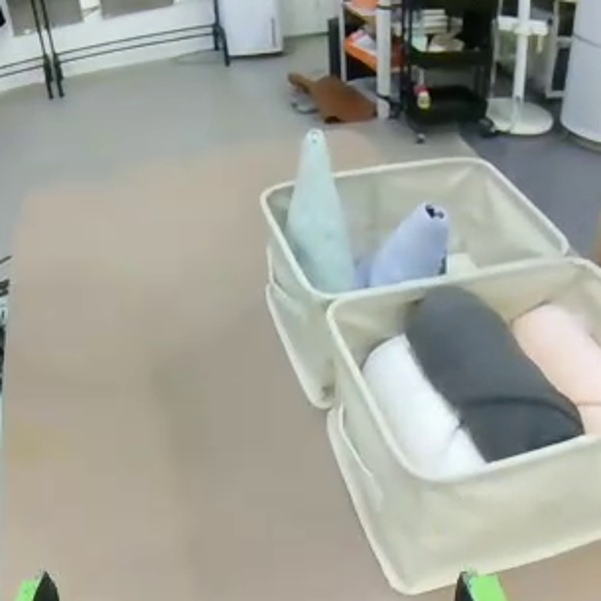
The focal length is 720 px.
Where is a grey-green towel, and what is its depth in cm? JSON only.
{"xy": [471, 361], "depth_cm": 56.5}
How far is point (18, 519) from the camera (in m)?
0.654
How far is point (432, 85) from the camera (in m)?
3.027
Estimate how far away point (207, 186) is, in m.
1.062
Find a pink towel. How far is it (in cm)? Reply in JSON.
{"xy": [550, 333], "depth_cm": 65.9}
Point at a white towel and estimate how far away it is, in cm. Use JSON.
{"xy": [424, 422], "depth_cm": 59.8}
